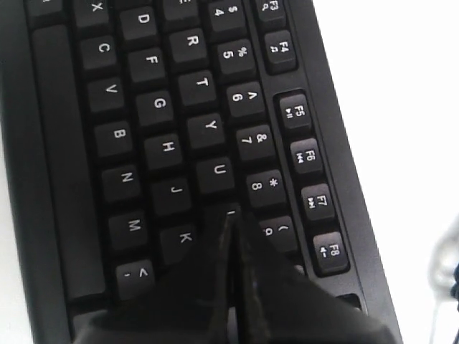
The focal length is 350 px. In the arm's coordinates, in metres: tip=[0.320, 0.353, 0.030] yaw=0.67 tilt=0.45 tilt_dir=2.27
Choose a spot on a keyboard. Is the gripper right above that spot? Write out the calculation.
Keyboard: at (160, 117)
Where the gripper would land: (232, 245)
Offset right in the picture ≈ -0.032 m
Offset up in the picture ≈ 0.053 m
Picture right, in the arm's axes = (cos(yaw), sin(yaw)) = (cos(0.67), sin(0.67)) = (0.784, 0.621)
Picture up, in the arm's axes = (-sin(yaw), cos(yaw)) = (-0.621, 0.784)
Move = offset right × picture right + offset up × picture up = -0.032 × (0.784, 0.621) + 0.053 × (-0.621, 0.784) = (-0.058, 0.022) m
Target = tip + move = (0.320, 0.353) + (-0.058, 0.022) = (0.262, 0.375) m
Distance to move = √((-0.058)² + 0.022²) = 0.062 m
Lined up (within 0.02 m)? 0.062 ≥ 0.02, so no
